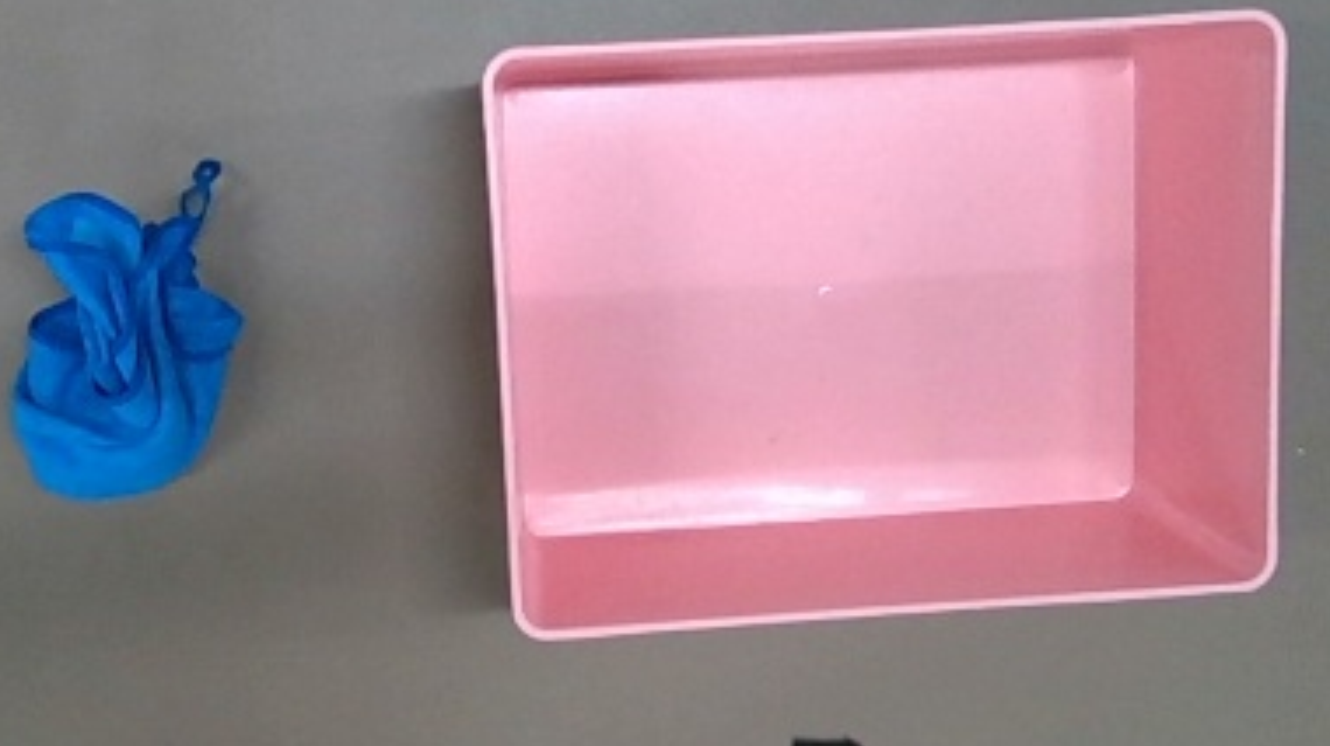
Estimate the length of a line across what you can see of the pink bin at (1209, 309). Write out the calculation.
True size ≈ 33.5 cm
Opposite edges: (500, 347), (1279, 303)
Apparent size = √((1279 − 500)² + (347 − 303)²) = 780 px
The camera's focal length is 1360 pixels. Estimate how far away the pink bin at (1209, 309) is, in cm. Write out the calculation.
Depth = focal length × true size ÷ apparent size = 1360 × 33.5 ÷ 780 = 58.4 cm
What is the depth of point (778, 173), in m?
0.635
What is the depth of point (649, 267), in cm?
64.0
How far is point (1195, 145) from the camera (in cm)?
59.5
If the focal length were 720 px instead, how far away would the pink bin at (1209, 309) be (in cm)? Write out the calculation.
Depth = focal length × true size ÷ apparent size = 720 × 33.5 ÷ 780 = 30.9 cm
